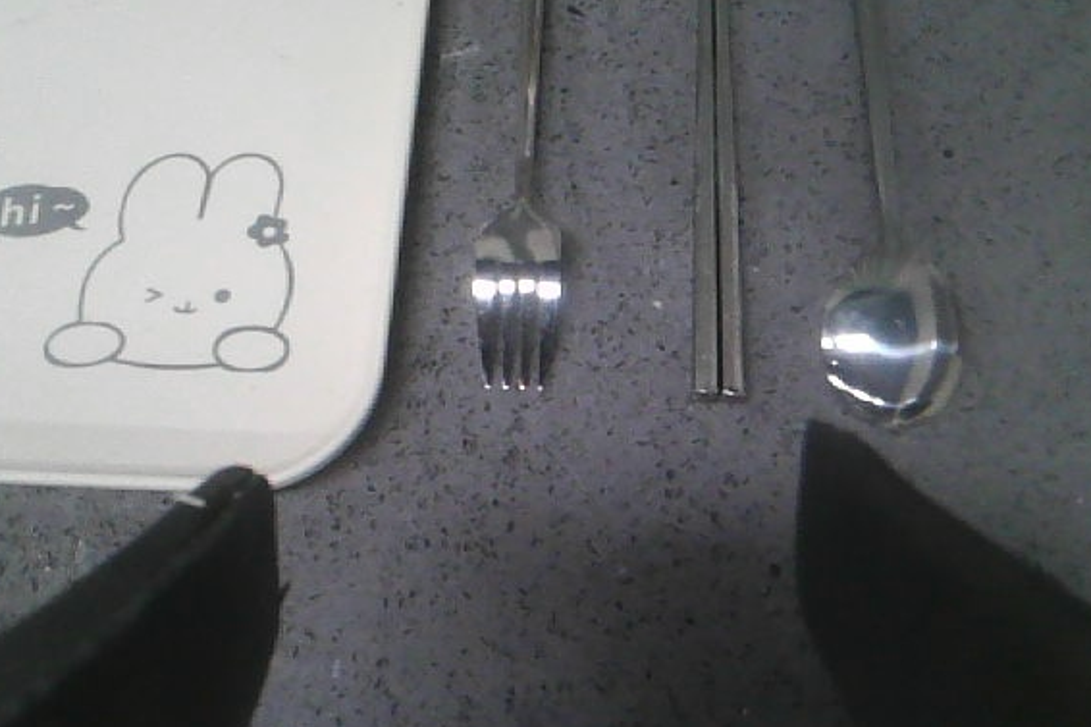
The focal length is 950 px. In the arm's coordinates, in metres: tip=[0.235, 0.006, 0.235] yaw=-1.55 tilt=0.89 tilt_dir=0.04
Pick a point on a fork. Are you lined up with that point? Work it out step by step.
Fork: pixel (515, 288)
Where the gripper would land, going straight down: (564, 669)
Gap right in the picture: about -0.010 m
Gap up in the picture: about 0.100 m
Picture right, in the arm's axes = (cos(yaw), sin(yaw)) = (cos(-1.55), sin(-1.55)) = (0.021, -1.000)
Picture up, in the arm's axes = (-sin(yaw), cos(yaw)) = (1.000, 0.021)
Move = gap right * picture right + gap up * picture up = -0.010 * (0.021, -1.000) + 0.100 * (1.000, 0.021) = (0.100, 0.012) m
New position = tip + move = (0.235, 0.006) + (0.100, 0.012) = (0.335, 0.018) m
Length of the move = sqrt(0.100^2 + 0.012^2) = 0.101 m
Lined up (within 0.02 m)? 0.101 >= 0.02, so no
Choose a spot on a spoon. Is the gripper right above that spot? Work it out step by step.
Spoon: pixel (891, 319)
Where the gripper would land, going straight down: (564, 669)
Gap right in the picture: about 0.093 m
Gap up in the picture: about 0.087 m
Picture right, in the arm's axes = (cos(yaw), sin(yaw)) = (cos(-1.55), sin(-1.55)) = (0.021, -1.000)
Picture up, in the arm's axes = (-sin(yaw), cos(yaw)) = (1.000, 0.021)
Move = gap right * picture right + gap up * picture up = 0.093 * (0.021, -1.000) + 0.087 * (1.000, 0.021) = (0.089, -0.091) m
New position = tip + move = (0.235, 0.006) + (0.089, -0.091) = (0.324, -0.085) m
Length of the move = sqrt(0.089^2 + (-0.091)^2) = 0.127 m
Lined up (within 0.02 m)? 0.127 >= 0.02, so no
